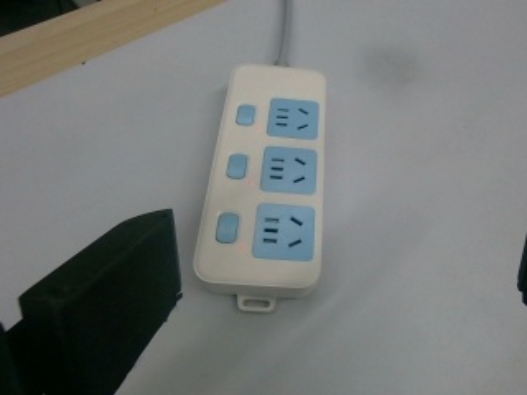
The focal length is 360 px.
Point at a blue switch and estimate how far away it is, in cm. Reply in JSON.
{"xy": [228, 223], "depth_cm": 20.6}
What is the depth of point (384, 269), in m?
0.236
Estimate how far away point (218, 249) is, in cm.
19.8
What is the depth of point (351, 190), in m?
0.260
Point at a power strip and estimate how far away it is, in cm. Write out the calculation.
Pixel: (261, 226)
Edge pixels: (208, 186), (322, 192)
Span in pixels = √((322 − 208)² + (192 − 186)²) = 114 px
Actual span ≈ 6.9 cm
Distance = focal length × actual span / span in pixels = 360 × 6.9 / 114 = 21.8 cm
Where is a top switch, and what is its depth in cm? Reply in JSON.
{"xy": [247, 111], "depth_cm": 24.4}
